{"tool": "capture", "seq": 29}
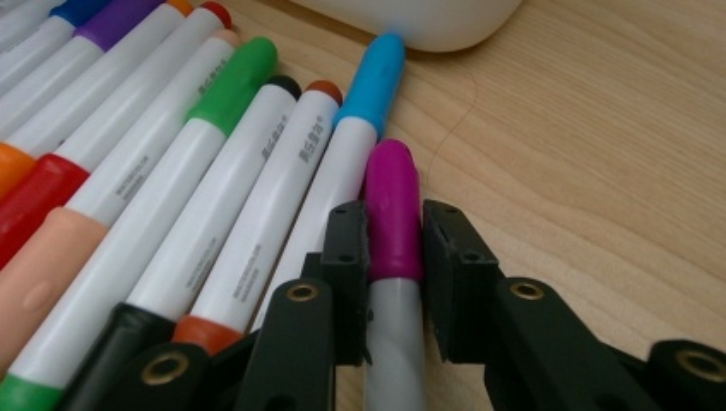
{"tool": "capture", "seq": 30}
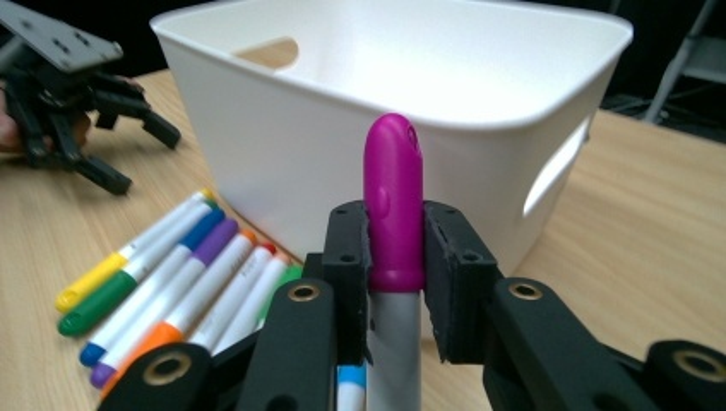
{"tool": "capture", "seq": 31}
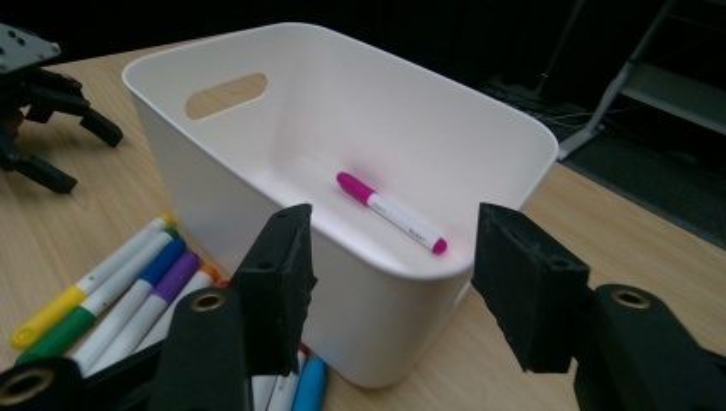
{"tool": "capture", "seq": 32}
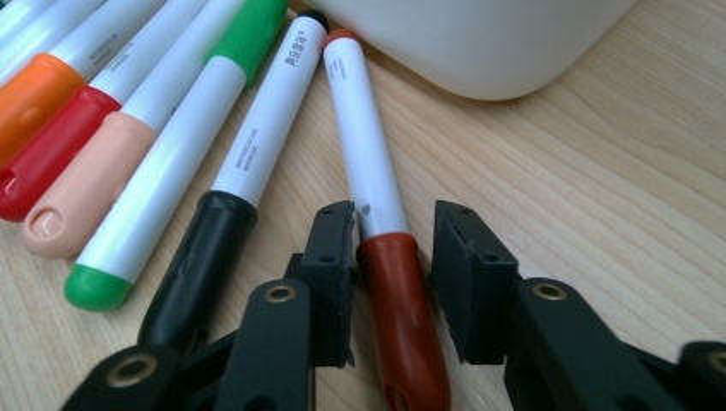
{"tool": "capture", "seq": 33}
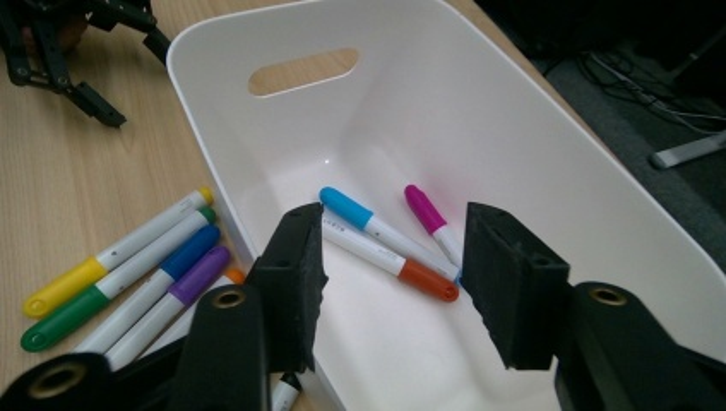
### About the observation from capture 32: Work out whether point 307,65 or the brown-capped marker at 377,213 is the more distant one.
point 307,65

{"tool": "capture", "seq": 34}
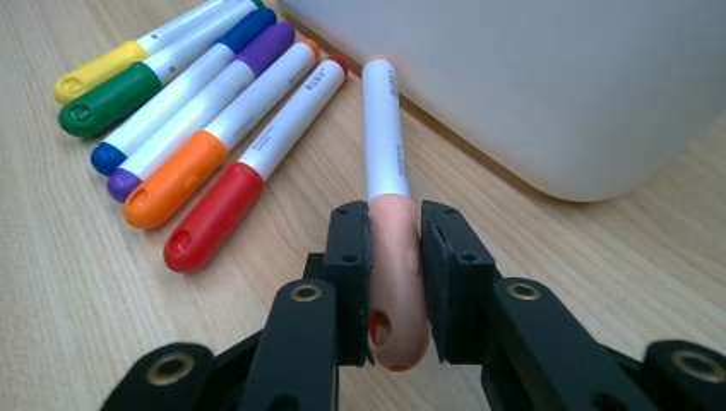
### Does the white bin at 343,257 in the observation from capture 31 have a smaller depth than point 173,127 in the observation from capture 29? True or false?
false

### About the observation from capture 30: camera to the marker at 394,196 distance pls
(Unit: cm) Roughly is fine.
9

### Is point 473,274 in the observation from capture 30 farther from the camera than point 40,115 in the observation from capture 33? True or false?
false

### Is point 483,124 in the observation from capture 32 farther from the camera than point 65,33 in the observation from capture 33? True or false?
false

